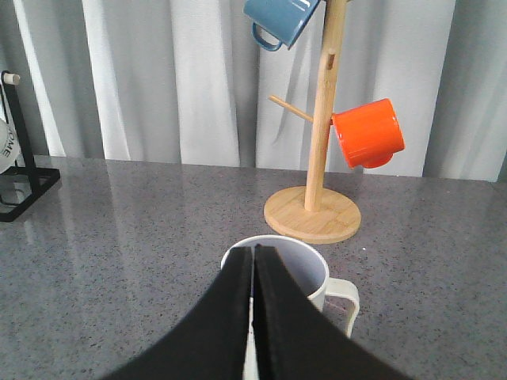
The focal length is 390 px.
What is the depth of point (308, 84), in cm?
59.9
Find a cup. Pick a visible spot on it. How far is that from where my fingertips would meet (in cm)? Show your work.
Where the fingertips would meet: at (260, 287), depth ≈ 11.7 cm
Cup: at (368, 132), depth ≈ 45.1 cm
Forward = object depth - fingertip depth = 45.1 - 11.7 = 33.4 cm
Right of the fingertips ≈ 13.3 cm
Down from the fingertips ≈ -8.8 cm
Distance = √(forward² + right² + down²) = √(33.4² + 13.3² + (-8.8)²) = 37.0 cm
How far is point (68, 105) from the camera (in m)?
0.681
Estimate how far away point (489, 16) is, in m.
0.540
